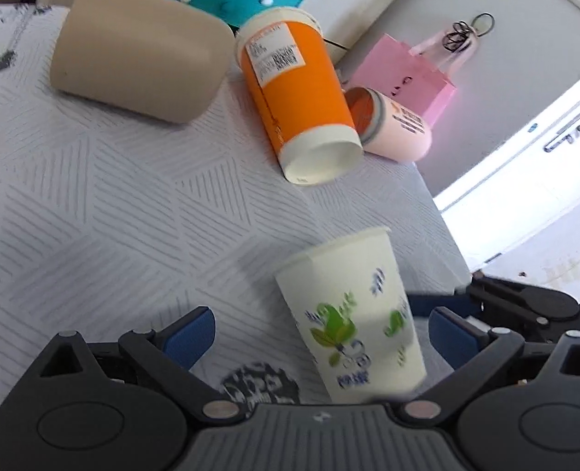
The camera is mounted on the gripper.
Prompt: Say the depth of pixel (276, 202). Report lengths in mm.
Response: 230 millimetres

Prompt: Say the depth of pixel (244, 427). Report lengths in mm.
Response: 56 millimetres

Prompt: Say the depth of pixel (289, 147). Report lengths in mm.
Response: 223 millimetres

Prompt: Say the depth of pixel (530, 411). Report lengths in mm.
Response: 48 millimetres

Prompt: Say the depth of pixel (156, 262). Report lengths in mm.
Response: 161 millimetres

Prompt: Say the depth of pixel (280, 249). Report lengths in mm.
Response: 212 millimetres

